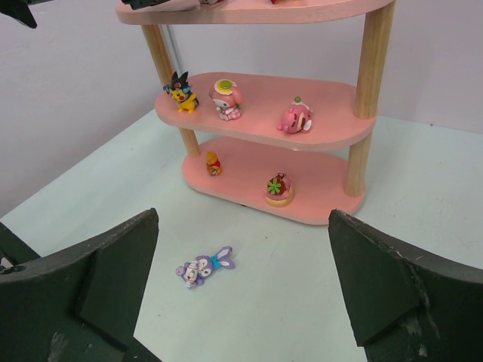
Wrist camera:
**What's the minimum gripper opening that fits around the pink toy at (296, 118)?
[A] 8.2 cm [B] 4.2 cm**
B

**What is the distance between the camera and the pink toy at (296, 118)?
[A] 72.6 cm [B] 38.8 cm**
B

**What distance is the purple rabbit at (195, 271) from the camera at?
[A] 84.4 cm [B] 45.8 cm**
B

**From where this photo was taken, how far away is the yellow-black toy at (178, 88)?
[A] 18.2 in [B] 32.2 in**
A

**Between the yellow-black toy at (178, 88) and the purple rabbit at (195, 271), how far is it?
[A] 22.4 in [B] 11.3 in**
B

